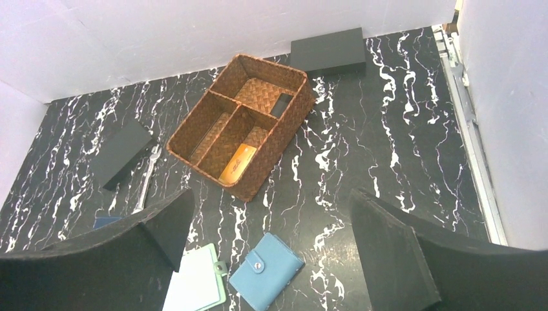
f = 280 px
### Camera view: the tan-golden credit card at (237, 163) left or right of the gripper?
left

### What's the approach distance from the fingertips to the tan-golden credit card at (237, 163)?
0.277 metres

